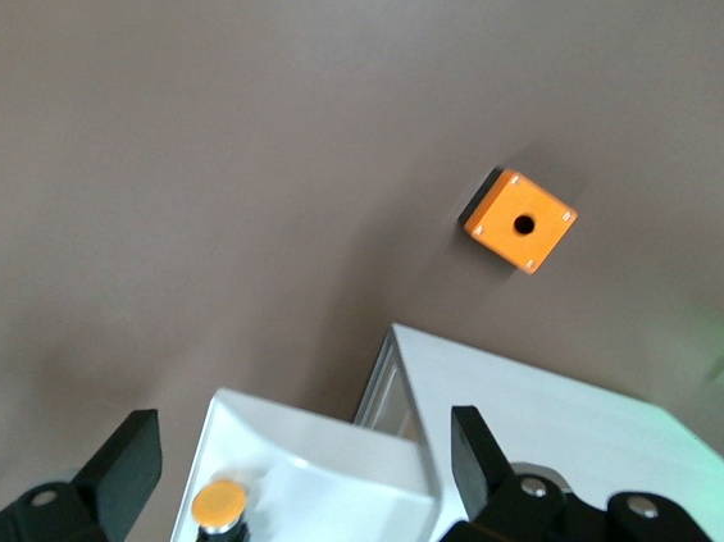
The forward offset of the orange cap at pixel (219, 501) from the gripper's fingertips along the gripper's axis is seventeen centimetres.
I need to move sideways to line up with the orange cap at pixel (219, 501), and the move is seven centimetres to the left.
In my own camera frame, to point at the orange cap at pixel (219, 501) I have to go down.
